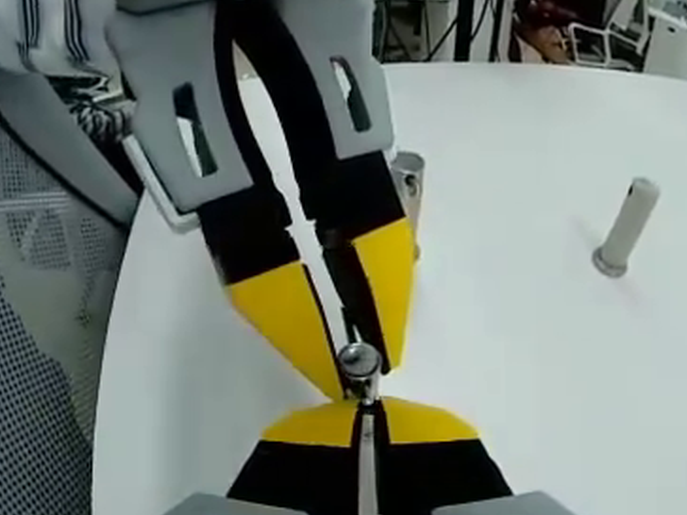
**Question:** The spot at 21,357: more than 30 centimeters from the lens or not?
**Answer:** No

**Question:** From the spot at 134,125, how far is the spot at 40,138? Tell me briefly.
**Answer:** Somewhere around 19.4 centimeters.

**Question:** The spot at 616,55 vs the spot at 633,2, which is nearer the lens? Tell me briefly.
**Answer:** the spot at 633,2

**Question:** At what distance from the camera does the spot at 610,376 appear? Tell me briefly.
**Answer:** Depth: 16.9 centimeters.

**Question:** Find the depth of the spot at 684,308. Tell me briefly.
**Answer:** Around 19.2 centimeters.

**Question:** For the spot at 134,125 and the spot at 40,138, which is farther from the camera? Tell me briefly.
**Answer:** The spot at 40,138 is farther.

